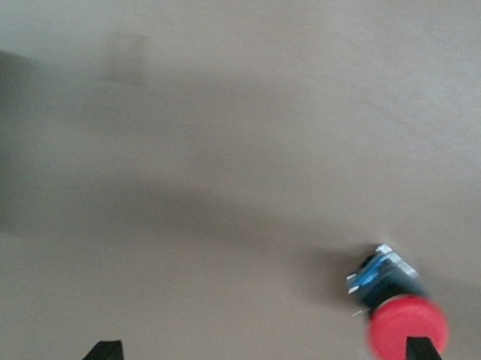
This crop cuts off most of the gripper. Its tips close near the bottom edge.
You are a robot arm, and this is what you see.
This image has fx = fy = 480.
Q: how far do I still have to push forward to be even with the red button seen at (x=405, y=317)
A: ~6.5 cm
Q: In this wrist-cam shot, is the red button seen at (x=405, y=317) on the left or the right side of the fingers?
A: Right
